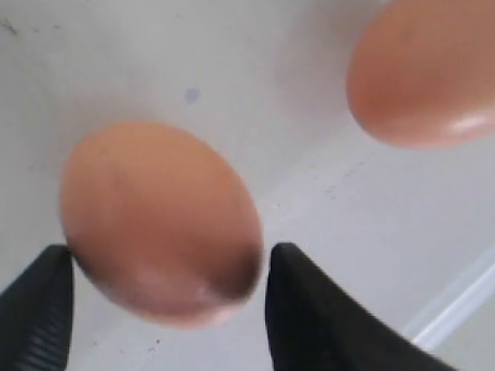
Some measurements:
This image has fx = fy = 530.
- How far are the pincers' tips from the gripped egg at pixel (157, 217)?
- About 23 mm
